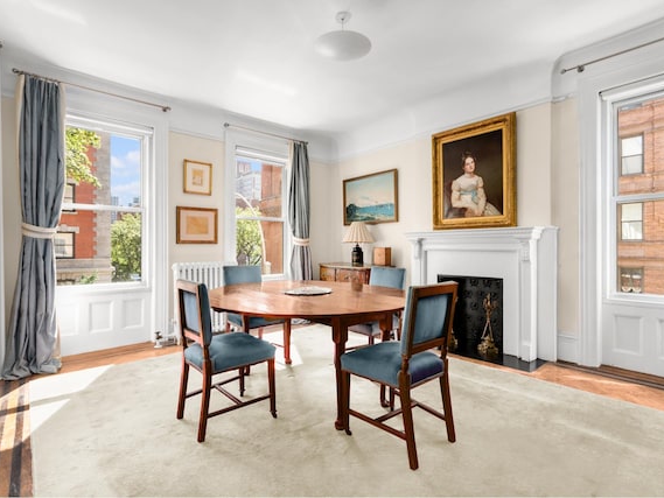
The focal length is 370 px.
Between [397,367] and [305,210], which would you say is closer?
[397,367]

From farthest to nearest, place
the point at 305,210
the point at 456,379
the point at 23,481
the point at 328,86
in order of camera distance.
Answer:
the point at 305,210 → the point at 328,86 → the point at 456,379 → the point at 23,481

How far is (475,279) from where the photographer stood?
12.8 feet

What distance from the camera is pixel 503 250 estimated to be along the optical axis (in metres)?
3.62

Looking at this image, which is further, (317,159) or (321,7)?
(317,159)

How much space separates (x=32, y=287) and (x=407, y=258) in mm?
3860

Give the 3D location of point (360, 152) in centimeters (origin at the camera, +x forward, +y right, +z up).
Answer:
(534, 41, 140)

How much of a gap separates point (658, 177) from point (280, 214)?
423 cm

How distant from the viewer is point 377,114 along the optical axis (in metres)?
4.73

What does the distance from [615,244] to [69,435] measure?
430 cm

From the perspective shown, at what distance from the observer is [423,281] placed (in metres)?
4.30

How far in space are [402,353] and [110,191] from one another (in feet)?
12.0

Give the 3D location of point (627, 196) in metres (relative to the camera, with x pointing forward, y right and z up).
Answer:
(3.14, 2.56, 0.45)

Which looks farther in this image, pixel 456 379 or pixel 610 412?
pixel 456 379

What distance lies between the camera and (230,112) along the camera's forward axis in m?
4.66

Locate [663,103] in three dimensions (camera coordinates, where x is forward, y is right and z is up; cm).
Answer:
(297, 272, 120)

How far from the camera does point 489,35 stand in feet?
9.52

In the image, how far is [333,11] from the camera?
2604 millimetres

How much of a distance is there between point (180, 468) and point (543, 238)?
3.39 meters

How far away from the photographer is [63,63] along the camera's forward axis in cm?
344

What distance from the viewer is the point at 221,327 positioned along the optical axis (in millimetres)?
4613

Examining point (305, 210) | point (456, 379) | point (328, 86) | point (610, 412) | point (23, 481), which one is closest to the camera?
point (23, 481)

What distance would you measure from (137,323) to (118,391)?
1.47 metres
